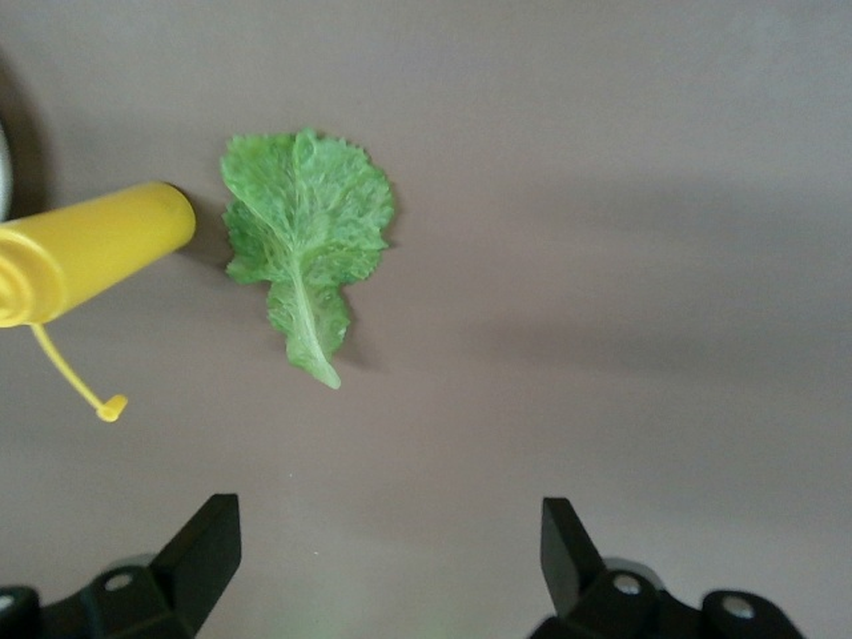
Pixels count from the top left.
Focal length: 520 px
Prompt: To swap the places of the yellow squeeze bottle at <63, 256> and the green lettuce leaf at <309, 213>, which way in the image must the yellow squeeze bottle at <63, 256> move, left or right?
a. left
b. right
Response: b. right

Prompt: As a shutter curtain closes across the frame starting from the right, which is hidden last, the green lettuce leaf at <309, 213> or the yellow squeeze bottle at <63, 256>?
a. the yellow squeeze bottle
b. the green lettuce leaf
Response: a. the yellow squeeze bottle

